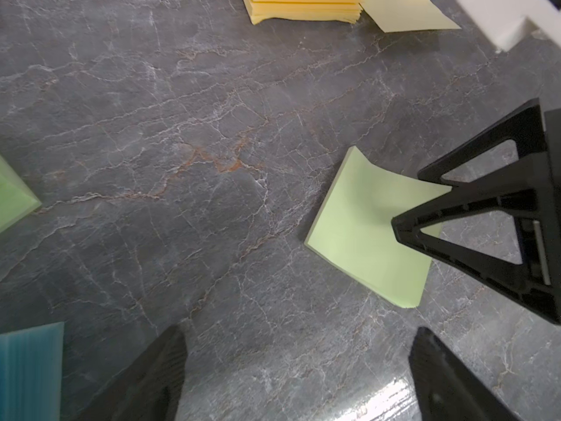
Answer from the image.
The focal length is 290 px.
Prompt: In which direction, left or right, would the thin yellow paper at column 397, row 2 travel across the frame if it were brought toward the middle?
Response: Left.

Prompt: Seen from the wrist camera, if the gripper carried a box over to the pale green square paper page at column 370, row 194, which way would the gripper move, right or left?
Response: Right.

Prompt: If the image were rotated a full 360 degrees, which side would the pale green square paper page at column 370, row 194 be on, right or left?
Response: Right.

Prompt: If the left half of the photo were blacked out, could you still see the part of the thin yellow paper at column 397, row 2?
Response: Yes.

